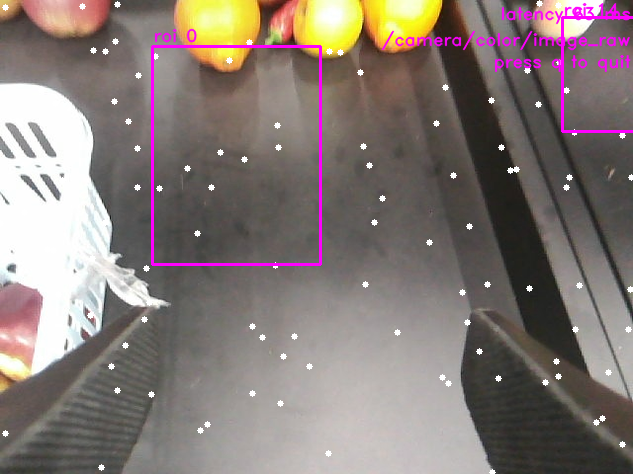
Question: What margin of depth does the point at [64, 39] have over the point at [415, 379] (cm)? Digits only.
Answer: 16.5

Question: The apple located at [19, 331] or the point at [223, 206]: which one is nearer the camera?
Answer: apple located at [19, 331]

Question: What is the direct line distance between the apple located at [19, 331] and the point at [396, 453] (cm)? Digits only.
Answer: 29.7

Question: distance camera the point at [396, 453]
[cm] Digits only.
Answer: 39.7

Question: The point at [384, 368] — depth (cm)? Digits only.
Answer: 42.7

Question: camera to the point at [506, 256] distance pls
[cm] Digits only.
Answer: 47.5

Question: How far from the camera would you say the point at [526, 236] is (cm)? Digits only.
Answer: 44.7

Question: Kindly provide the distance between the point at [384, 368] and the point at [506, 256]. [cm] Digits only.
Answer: 16.2

